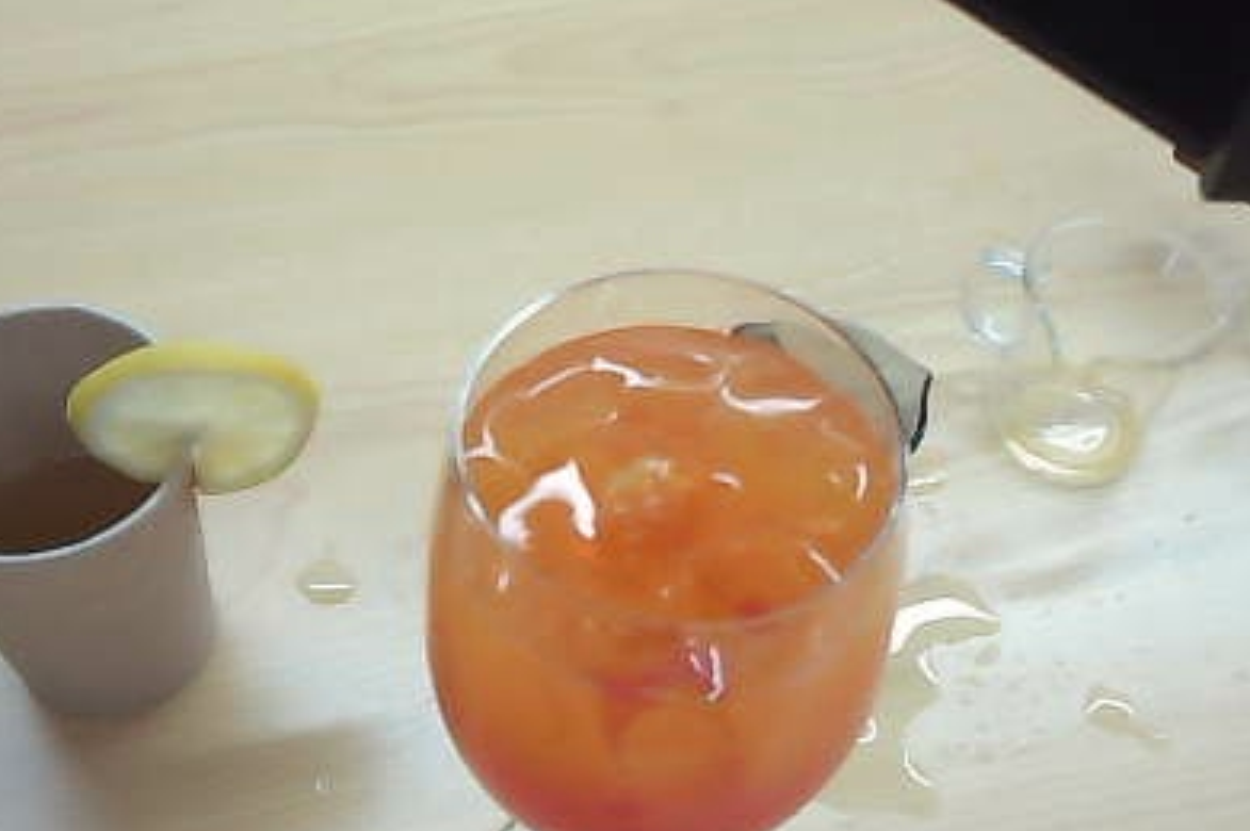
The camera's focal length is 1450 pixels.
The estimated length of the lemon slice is 53 millimeters.
